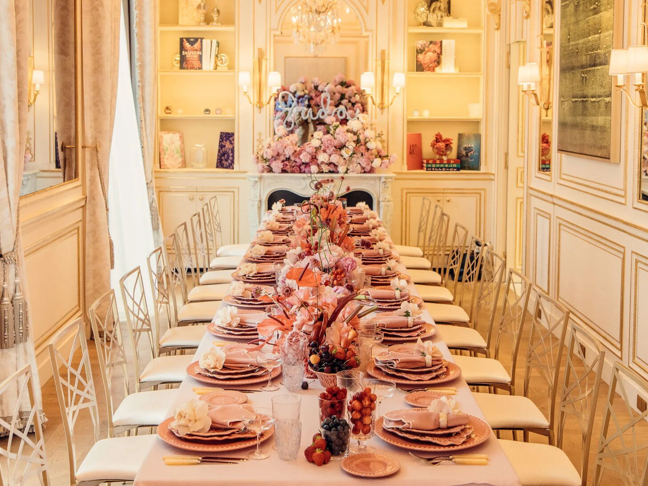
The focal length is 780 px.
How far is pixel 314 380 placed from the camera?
2529mm

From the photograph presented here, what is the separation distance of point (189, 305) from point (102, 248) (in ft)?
4.51

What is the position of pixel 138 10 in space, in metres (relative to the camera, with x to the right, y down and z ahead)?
(-1.68, -2.10, 7.06)

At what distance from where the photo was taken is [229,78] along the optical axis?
27.7ft

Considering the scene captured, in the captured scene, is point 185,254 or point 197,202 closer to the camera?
point 185,254

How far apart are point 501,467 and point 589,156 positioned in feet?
11.5

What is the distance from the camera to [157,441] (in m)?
2.13

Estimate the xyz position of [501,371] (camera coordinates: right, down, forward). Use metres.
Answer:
(0.79, 0.57, 3.48)

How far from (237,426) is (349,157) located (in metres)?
5.75

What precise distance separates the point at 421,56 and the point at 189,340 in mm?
5250

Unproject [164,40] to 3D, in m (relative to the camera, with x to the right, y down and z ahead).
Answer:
(-1.70, -2.16, 8.34)

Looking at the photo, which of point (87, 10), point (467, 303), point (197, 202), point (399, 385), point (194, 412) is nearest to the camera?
point (194, 412)

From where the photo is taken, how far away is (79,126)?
5.45 m

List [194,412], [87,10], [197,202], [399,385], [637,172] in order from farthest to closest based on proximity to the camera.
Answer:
[197,202]
[87,10]
[637,172]
[399,385]
[194,412]

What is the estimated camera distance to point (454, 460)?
2000 millimetres

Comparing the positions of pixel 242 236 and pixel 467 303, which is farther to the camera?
pixel 242 236

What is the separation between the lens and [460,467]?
6.49ft

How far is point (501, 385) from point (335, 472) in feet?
5.52

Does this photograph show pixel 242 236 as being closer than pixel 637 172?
No

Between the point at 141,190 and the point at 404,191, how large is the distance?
2774mm

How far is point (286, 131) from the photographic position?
7.89 meters

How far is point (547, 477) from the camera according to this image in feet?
8.13

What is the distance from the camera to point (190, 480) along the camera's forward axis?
1912 mm
